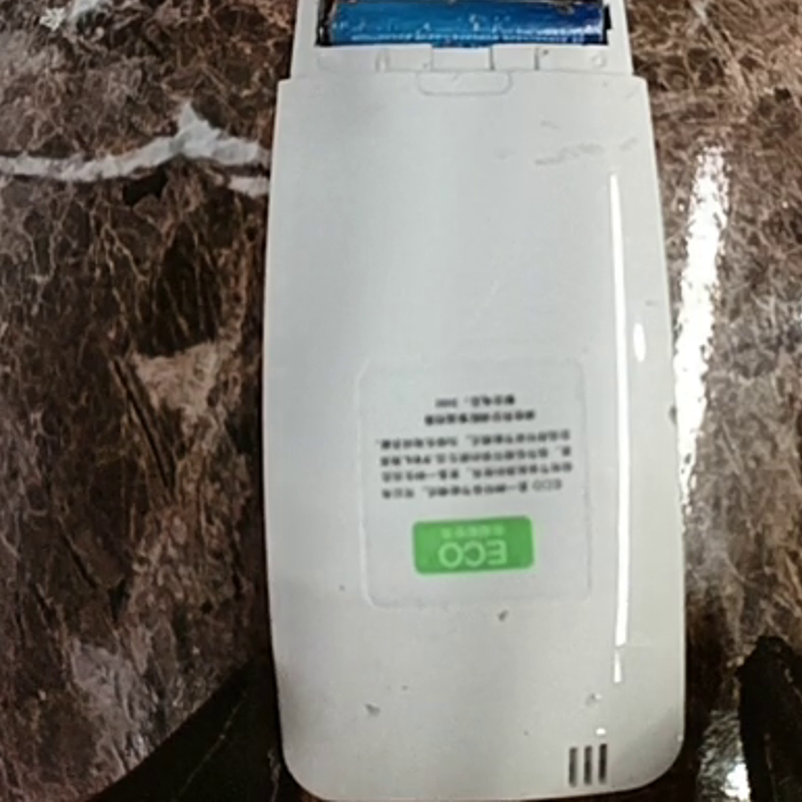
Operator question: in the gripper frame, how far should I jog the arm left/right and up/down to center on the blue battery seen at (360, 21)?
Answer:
1.0 in to the left, 3.4 in up
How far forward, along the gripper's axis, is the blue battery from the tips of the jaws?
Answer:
1.9 in
